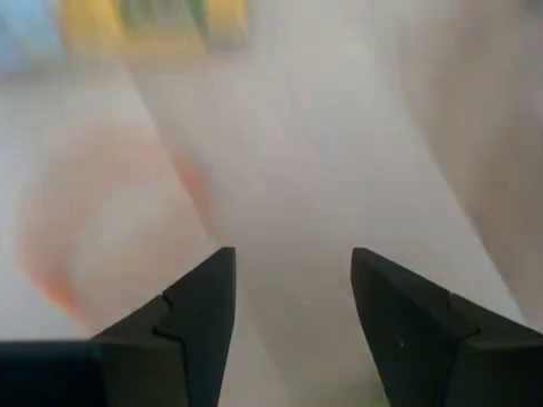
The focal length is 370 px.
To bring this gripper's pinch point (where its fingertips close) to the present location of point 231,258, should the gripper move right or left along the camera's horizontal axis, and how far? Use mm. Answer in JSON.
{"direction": "left", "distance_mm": 19}

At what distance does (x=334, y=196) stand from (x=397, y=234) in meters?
0.029

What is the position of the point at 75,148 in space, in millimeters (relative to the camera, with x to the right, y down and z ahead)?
(-77, -22, 142)

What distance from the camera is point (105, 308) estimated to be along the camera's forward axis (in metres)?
0.136

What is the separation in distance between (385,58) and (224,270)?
0.115m

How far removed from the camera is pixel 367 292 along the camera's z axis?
0.313 feet

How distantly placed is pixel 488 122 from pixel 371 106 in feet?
0.157

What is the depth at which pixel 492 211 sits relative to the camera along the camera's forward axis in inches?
5.72

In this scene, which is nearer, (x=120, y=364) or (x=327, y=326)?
(x=120, y=364)

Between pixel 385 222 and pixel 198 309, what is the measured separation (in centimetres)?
9.6

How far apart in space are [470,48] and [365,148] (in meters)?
0.062

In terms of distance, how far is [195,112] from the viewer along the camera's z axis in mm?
145

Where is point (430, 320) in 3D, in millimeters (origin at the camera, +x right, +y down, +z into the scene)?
(29, 21, 67)

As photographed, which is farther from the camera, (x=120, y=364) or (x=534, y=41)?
(x=534, y=41)

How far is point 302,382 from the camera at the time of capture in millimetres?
136

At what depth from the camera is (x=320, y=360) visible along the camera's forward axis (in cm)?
13.7

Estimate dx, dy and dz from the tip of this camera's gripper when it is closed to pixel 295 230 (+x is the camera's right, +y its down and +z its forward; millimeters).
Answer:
(1, -8, 32)

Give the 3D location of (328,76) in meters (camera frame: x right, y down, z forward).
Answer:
(0.023, -0.052, 0.149)

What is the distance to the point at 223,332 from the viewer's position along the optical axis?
0.085 m

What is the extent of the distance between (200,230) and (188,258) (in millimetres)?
12

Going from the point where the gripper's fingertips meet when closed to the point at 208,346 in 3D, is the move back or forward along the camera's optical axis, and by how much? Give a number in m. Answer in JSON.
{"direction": "back", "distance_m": 0.037}

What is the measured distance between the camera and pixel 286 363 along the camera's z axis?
0.136 meters

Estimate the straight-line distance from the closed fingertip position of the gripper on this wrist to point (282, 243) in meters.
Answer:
0.032

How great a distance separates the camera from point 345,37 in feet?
0.496

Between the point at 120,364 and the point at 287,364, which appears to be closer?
the point at 120,364
